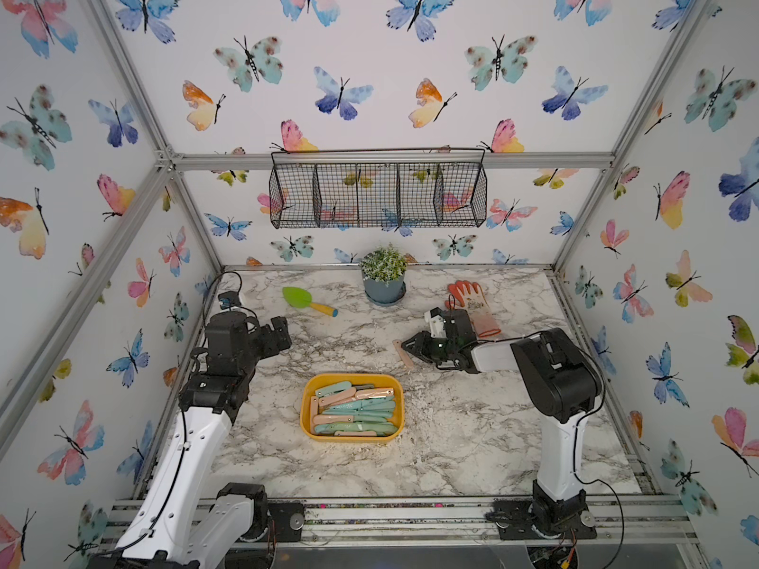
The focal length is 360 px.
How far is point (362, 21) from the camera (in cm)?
74.7
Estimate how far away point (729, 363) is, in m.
0.663
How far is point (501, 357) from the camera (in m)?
0.681
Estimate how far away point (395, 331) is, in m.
1.069
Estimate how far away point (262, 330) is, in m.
0.681
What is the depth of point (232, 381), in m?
0.539
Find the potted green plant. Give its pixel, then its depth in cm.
(384, 268), 101.0 cm
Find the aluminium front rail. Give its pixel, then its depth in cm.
(375, 520), 76.7 cm
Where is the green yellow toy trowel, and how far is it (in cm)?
(299, 297), 116.1 cm
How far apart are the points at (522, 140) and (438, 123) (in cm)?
23.3
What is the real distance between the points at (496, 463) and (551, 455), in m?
0.244
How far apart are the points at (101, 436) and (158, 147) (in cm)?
69.4
